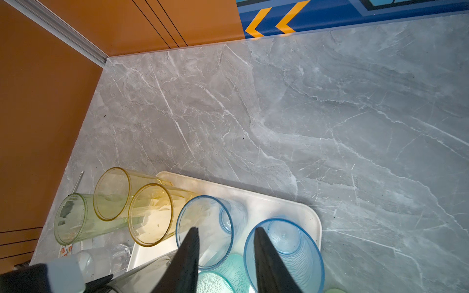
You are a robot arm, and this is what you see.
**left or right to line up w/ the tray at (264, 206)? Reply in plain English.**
To reach the tray at (264, 206), the hand has to go right.

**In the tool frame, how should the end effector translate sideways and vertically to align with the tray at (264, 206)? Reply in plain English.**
The alignment correction needed for the tray at (264, 206) in gripper coordinates is 2.9 inches right and 6.6 inches down.

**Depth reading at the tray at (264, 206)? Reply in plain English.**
In this image, the depth of the tray at (264, 206) is roughly 12.8 inches.

